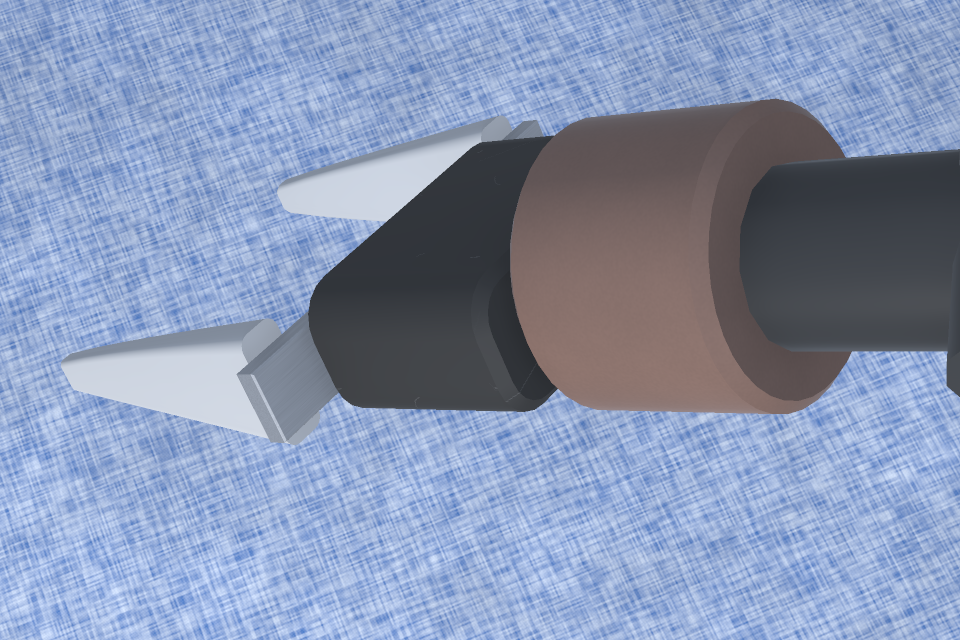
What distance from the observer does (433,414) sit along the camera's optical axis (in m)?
0.895

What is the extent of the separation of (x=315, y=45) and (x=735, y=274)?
22.18 inches

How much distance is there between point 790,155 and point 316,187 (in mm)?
194

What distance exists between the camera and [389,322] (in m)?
0.475

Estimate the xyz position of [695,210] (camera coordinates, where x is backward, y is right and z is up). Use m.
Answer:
(-0.428, 0.045, 0.023)

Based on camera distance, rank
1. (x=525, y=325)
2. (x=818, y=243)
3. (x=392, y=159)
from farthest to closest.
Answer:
(x=392, y=159), (x=525, y=325), (x=818, y=243)

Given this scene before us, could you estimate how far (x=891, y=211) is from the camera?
41.2cm

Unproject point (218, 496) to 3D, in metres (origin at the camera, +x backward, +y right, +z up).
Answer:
(-0.879, -0.112, -0.076)

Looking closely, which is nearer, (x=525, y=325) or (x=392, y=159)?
(x=525, y=325)

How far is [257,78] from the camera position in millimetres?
961

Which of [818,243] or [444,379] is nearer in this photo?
[818,243]

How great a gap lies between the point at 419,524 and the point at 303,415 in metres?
0.385

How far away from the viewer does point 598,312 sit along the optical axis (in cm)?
44.6

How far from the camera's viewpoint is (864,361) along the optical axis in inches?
35.74

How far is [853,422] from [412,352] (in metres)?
0.459

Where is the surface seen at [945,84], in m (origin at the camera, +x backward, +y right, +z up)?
(-0.964, 0.219, 0.111)

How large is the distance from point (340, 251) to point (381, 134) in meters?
0.063

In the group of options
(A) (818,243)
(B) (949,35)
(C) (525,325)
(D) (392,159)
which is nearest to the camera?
(A) (818,243)

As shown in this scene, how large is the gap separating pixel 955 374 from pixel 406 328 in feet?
0.434

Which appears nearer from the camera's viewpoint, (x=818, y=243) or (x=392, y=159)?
(x=818, y=243)

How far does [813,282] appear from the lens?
0.424 metres

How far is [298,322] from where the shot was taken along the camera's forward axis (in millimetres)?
501

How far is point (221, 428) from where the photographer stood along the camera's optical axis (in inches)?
35.10
